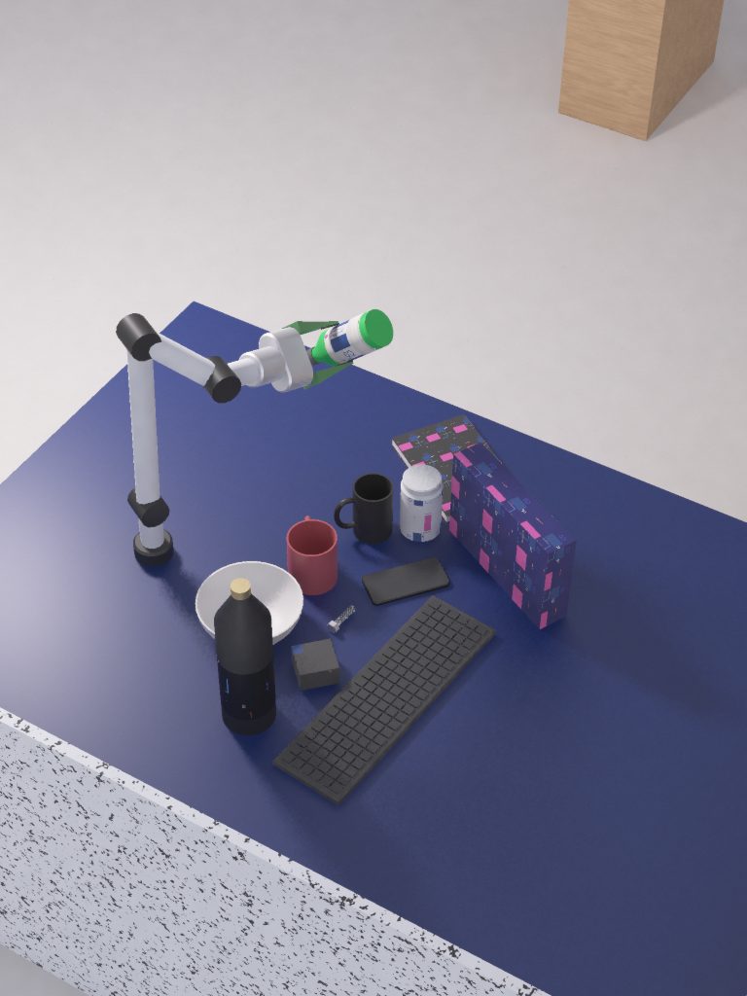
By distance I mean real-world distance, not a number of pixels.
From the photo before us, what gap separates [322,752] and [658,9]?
277.0cm

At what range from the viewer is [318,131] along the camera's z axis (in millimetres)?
5115

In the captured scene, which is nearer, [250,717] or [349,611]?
[250,717]

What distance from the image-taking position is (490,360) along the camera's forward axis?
4422mm

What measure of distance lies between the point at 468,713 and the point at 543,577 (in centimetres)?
25.5

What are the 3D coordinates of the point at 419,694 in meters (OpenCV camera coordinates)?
(0.075, 0.319, 2.881)

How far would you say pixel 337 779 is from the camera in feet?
9.064

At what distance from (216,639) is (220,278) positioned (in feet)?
6.852

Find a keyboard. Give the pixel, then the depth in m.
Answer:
[383,699], 2.874 m

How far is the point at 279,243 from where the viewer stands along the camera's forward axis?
4.746 metres

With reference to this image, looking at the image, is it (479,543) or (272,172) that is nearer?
(479,543)

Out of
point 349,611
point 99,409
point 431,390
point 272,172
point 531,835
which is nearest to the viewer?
point 531,835

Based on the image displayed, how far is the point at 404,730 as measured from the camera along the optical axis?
2.837 metres

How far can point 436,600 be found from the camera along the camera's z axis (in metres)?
3.023

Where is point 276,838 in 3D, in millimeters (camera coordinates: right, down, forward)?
(-147, 519, 2706)

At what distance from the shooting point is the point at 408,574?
3.076 m

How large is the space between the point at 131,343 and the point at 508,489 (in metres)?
0.677

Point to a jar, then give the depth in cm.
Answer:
(421,503), 306.4 cm

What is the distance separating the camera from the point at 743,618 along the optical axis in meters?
3.023
